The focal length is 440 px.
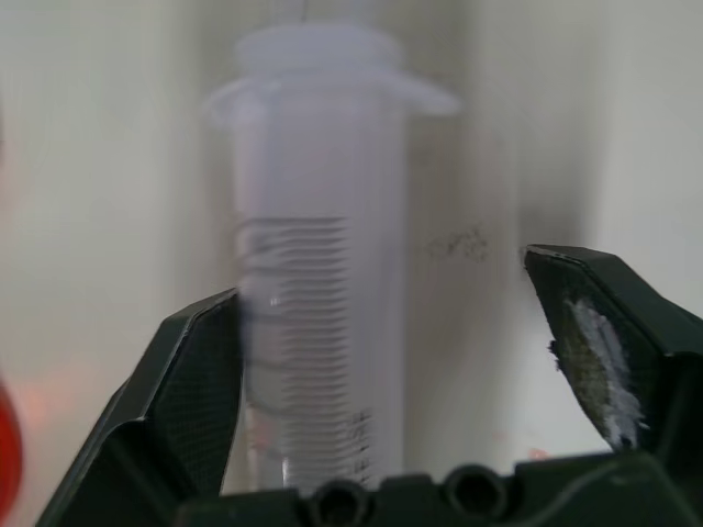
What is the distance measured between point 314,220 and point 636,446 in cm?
6.3

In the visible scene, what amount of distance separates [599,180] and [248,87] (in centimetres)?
7.7

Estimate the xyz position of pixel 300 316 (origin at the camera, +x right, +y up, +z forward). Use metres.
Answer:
(-0.008, -0.010, 0.081)

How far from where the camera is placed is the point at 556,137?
9.6 cm

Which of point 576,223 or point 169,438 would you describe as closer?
point 169,438

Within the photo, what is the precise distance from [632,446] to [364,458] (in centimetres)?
4.6

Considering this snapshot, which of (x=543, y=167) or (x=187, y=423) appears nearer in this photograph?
(x=187, y=423)

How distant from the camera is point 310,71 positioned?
80 mm

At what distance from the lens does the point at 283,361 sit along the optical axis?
0.083 meters

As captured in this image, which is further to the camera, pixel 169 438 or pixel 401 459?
pixel 401 459

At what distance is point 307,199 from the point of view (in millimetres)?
80

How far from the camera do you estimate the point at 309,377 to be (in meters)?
0.082

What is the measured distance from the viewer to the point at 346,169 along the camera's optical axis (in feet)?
0.263

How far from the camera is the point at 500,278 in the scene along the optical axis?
101 millimetres

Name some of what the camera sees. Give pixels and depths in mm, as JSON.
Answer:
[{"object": "syringe", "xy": [320, 286], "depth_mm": 81}]

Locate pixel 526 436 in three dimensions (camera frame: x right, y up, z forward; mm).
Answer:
(43, -42, 103)

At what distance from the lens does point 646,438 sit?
0.063m

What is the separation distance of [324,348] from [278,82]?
5.0 centimetres
